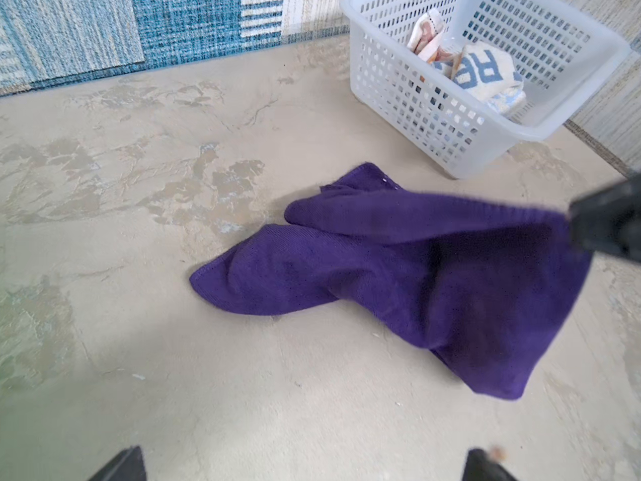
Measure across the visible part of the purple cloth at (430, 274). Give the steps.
Physical size ≈ 20.1 cm
Endpoints: (280, 225), (565, 318)
Apparent size = √((565 − 280)² + (318 − 225)²) = 300 px
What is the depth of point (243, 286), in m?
0.280
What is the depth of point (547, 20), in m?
0.503
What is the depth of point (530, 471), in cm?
26.0
